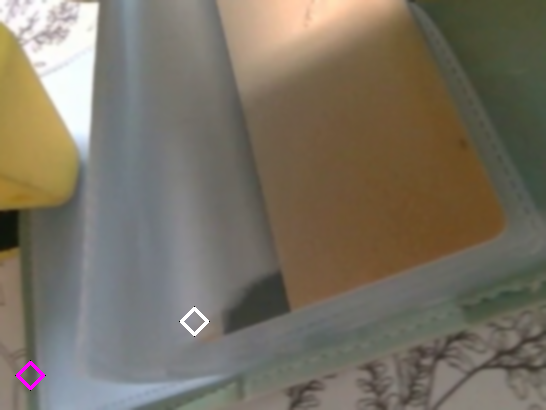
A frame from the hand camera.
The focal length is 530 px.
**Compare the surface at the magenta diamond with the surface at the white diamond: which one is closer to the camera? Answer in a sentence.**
The surface at the white diamond is closest.

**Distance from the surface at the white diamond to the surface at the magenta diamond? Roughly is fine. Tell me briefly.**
About 6 cm.

